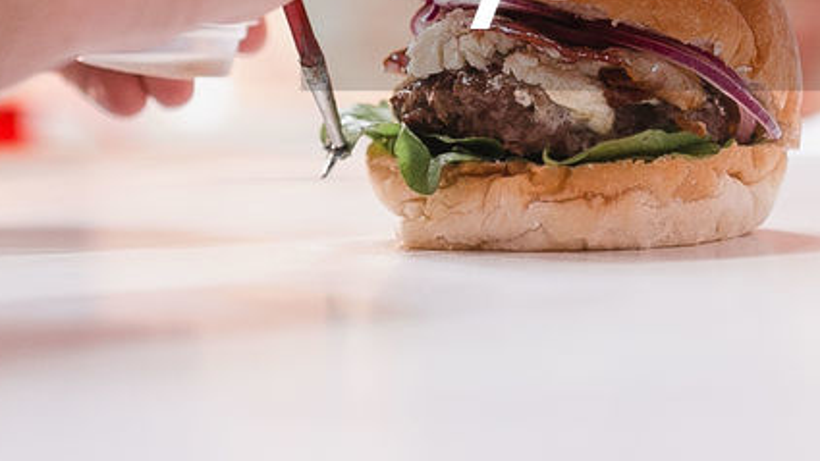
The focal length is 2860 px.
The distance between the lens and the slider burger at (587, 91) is 23.5 in.
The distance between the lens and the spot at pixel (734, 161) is 23.6 in.
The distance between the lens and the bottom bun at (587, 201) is 23.2 in.
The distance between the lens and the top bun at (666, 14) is 23.9 in.
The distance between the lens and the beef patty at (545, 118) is 23.3 in.
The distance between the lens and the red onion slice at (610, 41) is 23.7 in.
